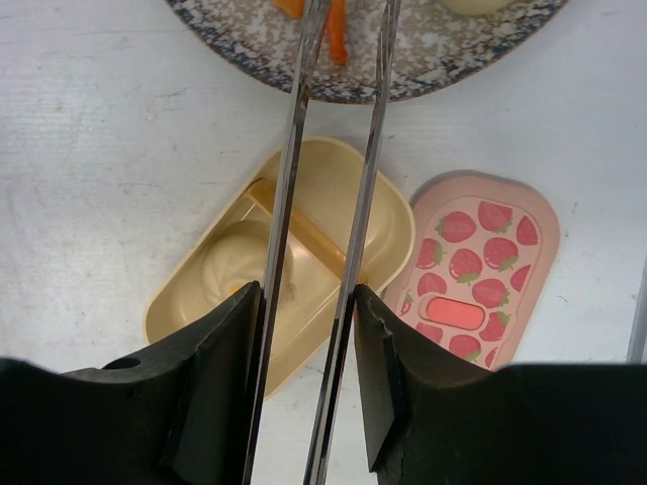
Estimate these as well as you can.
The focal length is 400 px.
The distance from the camera to the speckled plate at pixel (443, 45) is 23cm.
To line up with the speckled plate, the gripper must shift right.
